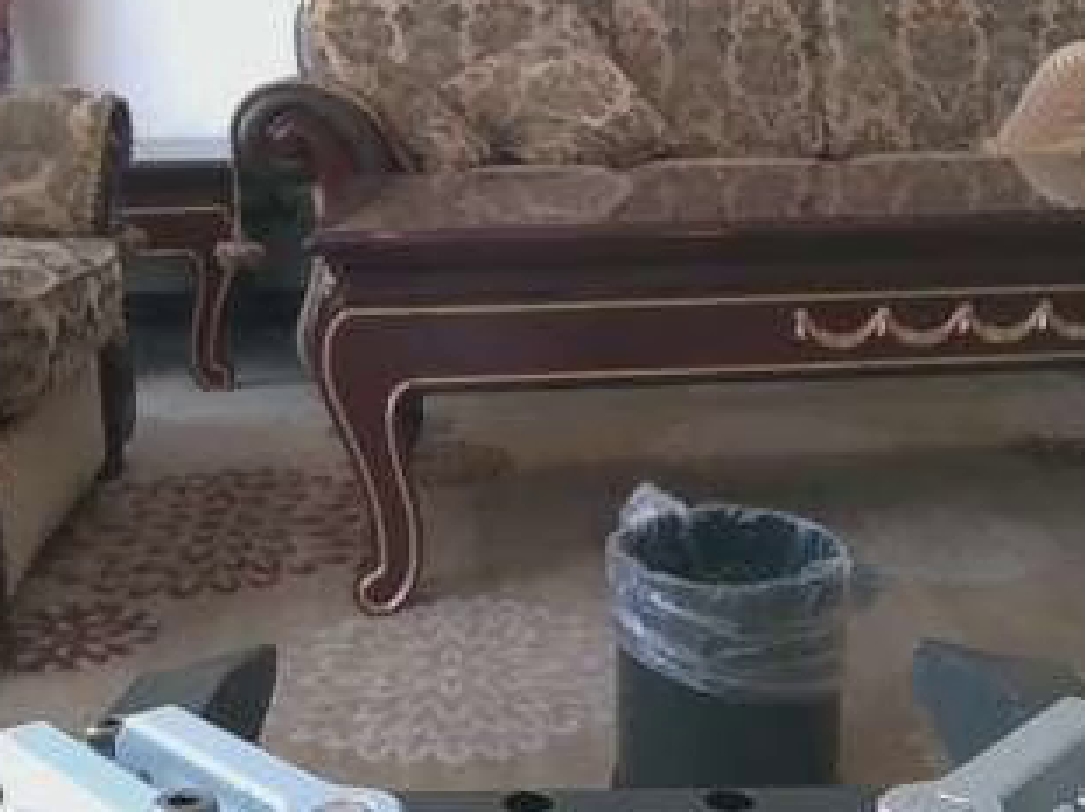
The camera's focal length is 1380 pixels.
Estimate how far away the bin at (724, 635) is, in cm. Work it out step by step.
Real size ~ 20.9 cm
Edge pixels: (614, 635), (845, 635)
Apparent size = 845 - 614 = 231 px
Distance = focal length * real size / apparent size = 1380 * 20.9 / 231 = 124.9 cm
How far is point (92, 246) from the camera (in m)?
2.099
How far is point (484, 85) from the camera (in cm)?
325.5
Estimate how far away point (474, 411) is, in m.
2.713
